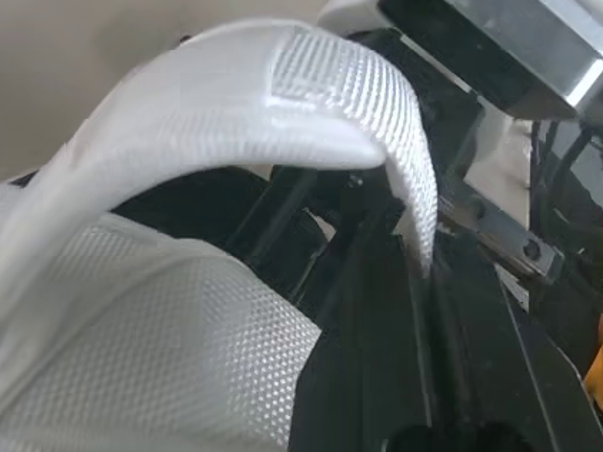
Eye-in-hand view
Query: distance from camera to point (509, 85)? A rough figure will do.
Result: Close to 10 centimeters.
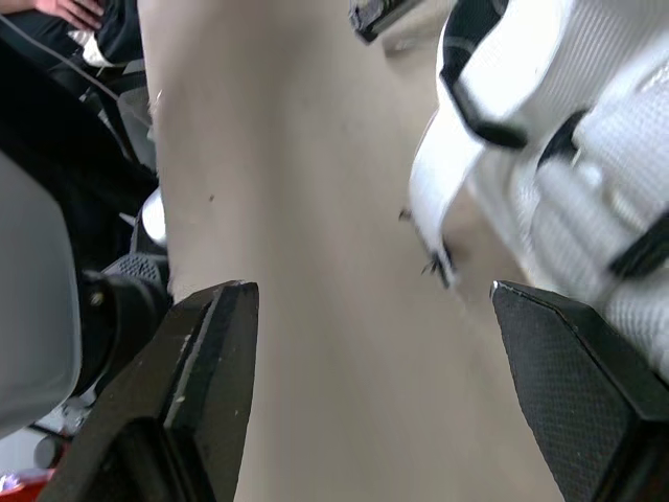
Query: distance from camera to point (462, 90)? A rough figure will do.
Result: Close to 10 centimeters.
